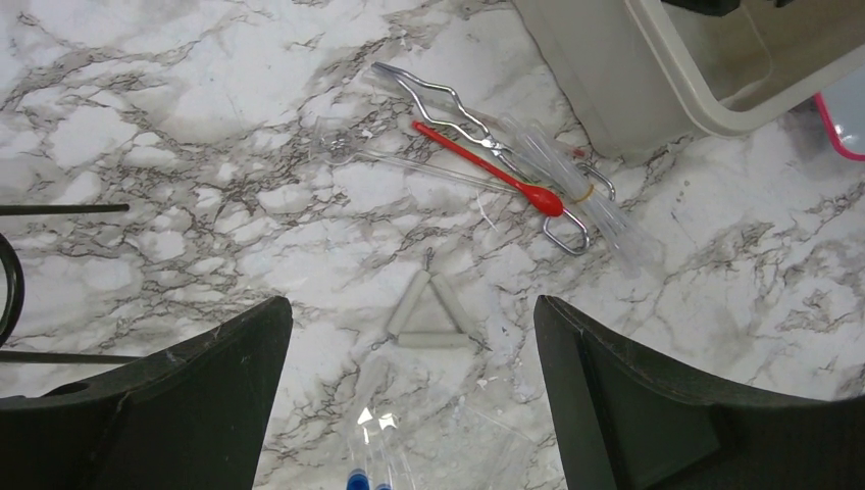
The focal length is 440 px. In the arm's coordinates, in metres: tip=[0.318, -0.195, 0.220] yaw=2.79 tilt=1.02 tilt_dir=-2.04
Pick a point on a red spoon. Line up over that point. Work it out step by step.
Red spoon: at (542, 198)
Where the gripper would land: (378, 309)
Offset right in the image ≈ 0.131 m
Offset up in the image ≈ 0.090 m
Image right, in the arm's axes = (cos(yaw), sin(yaw)) = (cos(2.79), sin(2.79)) = (-0.939, 0.344)
Image up, in the arm's axes = (-sin(yaw), cos(yaw)) = (-0.344, -0.939)
Move = offset right × image right + offset up × image up = 0.131 × (-0.939, 0.344) + 0.090 × (-0.344, -0.939) = (-0.154, -0.039) m
New position = tip + move = (0.318, -0.195) + (-0.154, -0.039) = (0.164, -0.234) m
Distance to move = √((-0.154)² + (-0.039)²) = 0.159 m
Lined up before the move (within 0.02 m)? 0.159 ≥ 0.02, so no
